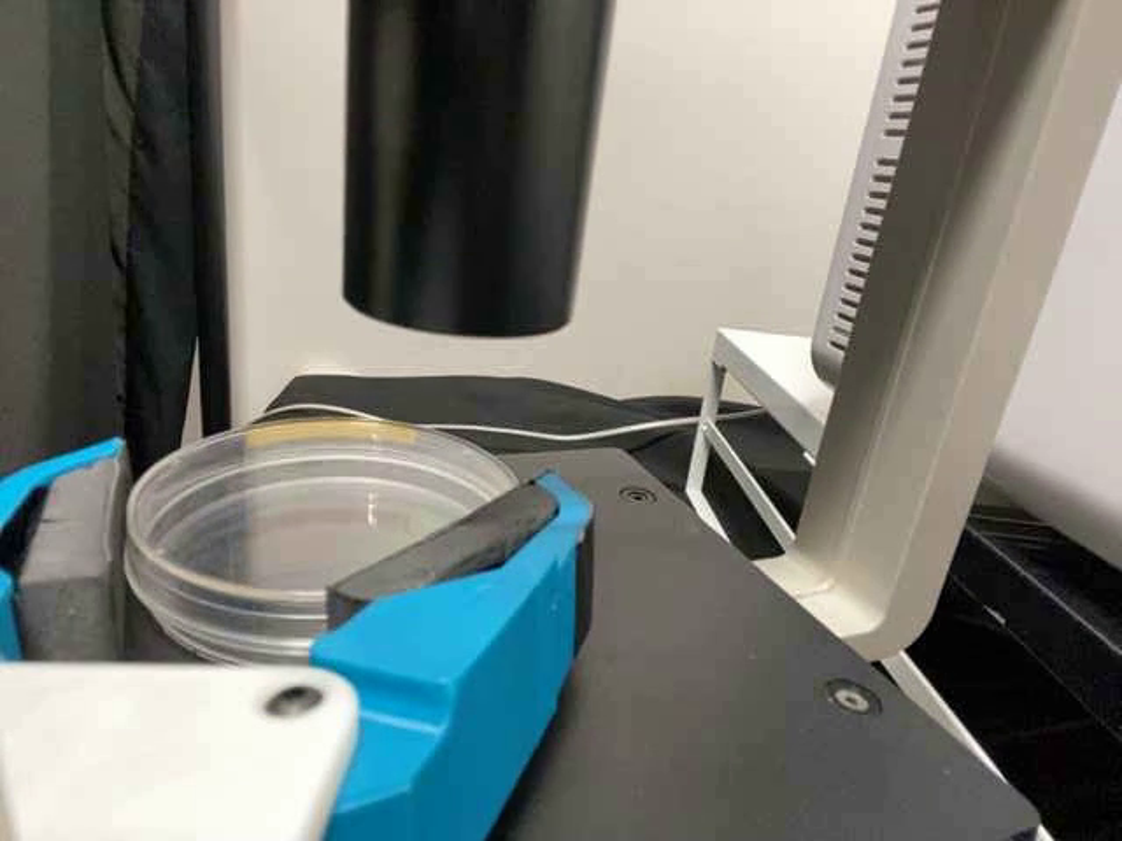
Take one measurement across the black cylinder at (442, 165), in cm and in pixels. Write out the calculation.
Physical size ~ 3.9 cm
Endpoints: (348, 164), (588, 168)
Apparent size = sqrt((588 - 348)**2 + (168 - 164)**2) = 240 px
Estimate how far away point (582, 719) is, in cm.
15.8
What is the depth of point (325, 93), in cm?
72.4
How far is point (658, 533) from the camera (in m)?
0.224
